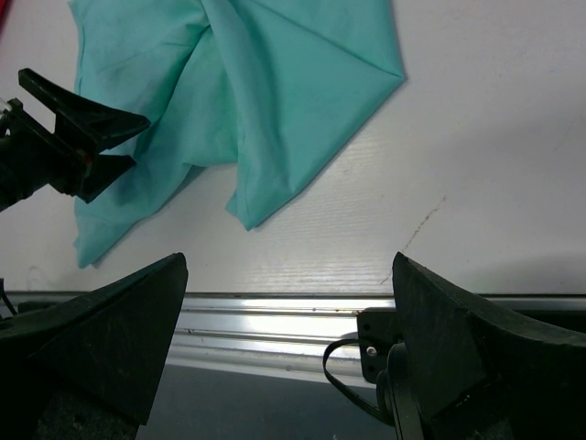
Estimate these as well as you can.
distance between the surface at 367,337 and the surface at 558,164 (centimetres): 22
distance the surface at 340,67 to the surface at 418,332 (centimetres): 29
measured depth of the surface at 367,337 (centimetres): 34
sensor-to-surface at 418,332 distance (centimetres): 12
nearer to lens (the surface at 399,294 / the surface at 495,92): surface at 399,294
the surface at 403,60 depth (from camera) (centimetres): 32
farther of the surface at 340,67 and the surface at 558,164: surface at 340,67
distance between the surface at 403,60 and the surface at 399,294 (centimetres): 25
